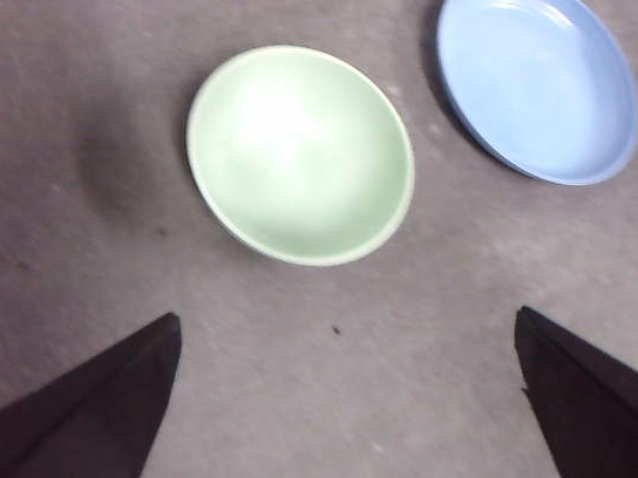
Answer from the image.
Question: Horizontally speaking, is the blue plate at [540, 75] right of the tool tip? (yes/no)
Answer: yes

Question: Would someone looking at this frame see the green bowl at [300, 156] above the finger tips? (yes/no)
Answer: Yes.

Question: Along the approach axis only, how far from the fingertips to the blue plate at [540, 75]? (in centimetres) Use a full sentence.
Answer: Only counting the approach direction, the blue plate at [540, 75] is forward of the fingertip plane by 38.0 centimetres.

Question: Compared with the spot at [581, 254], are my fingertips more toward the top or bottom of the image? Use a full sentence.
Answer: The fingertips are closer to the bottom edge than the spot at [581, 254].

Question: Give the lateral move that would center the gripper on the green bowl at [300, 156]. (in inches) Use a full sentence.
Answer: To line the gripper up with the green bowl at [300, 156], it needs to move 1.4 inches to the left.

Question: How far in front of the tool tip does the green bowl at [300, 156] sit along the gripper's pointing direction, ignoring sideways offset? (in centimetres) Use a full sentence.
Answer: Along where the gripper points, the separation between its tips and the green bowl at [300, 156] is 24.6 centimetres.

